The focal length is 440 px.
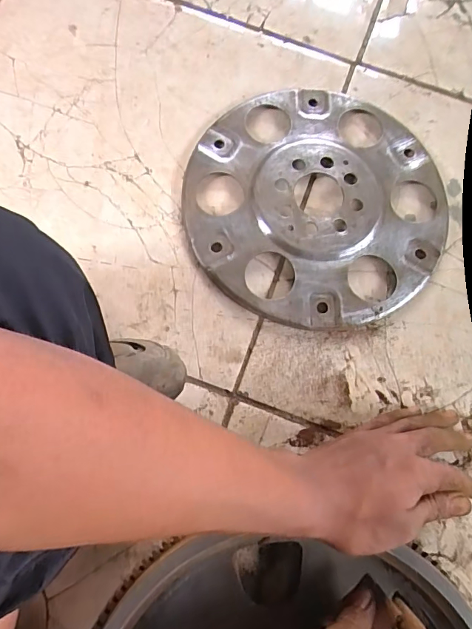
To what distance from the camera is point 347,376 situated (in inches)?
15.96

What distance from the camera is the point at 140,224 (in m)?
0.44

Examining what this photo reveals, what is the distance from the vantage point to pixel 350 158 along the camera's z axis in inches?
17.63

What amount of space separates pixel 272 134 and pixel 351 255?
15.4cm

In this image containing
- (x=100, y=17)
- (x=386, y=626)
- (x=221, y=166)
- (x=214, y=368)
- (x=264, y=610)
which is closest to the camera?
(x=386, y=626)

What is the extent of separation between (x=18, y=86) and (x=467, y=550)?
625mm

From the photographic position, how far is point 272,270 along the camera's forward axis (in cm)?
42.9

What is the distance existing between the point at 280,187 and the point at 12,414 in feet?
1.16

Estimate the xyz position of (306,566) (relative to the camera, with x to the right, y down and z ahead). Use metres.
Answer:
(0.055, 0.197, 0.345)

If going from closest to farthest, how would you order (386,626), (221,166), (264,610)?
1. (386,626)
2. (264,610)
3. (221,166)

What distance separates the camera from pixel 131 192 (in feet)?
1.47

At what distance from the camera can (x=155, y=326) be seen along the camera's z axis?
1.353 feet

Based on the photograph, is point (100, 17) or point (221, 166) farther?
point (100, 17)

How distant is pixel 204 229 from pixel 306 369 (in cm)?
16.6

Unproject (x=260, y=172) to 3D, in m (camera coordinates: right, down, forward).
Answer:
(0.024, -0.142, 0.441)

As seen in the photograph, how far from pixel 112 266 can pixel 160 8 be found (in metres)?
0.31

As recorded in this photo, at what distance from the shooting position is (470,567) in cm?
36.7

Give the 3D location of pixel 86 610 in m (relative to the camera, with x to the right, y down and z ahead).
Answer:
(-0.118, 0.234, 0.349)

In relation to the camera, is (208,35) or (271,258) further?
(208,35)

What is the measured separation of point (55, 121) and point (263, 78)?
0.748ft

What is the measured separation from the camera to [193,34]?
493 millimetres

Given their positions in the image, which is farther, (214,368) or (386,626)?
(214,368)

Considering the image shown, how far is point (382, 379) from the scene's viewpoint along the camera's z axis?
405 mm
